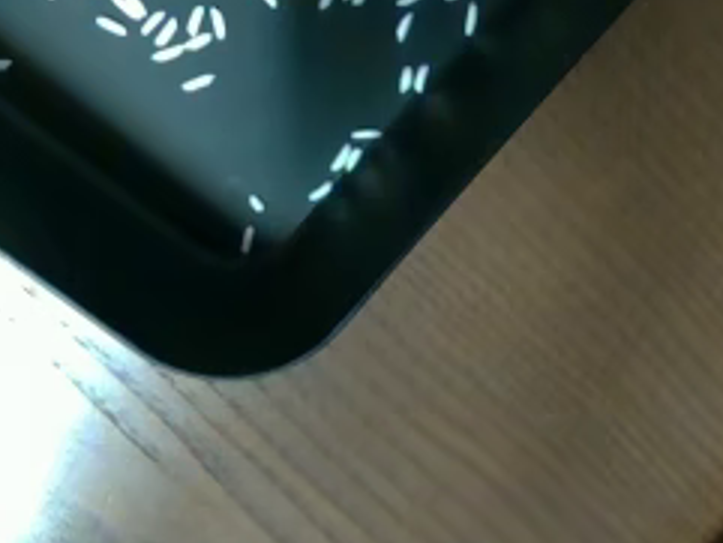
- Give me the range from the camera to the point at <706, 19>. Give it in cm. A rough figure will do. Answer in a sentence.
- The point at <706, 19> is at a depth of 21 centimeters.
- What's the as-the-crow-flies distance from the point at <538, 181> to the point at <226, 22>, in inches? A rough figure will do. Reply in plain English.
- Straight-line distance, the point at <538, 181> to the point at <226, 22>: 3 inches.
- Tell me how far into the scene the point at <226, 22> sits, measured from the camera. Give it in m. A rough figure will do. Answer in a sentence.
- The z-distance from the camera to the point at <226, 22> is 0.20 meters.
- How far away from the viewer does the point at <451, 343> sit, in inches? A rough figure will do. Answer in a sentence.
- The point at <451, 343> appears at a camera distance of 9 inches.
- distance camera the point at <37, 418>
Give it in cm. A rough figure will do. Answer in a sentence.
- The distance between the lens and the point at <37, 418> is 23 centimeters.
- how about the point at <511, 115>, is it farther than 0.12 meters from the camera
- Yes.
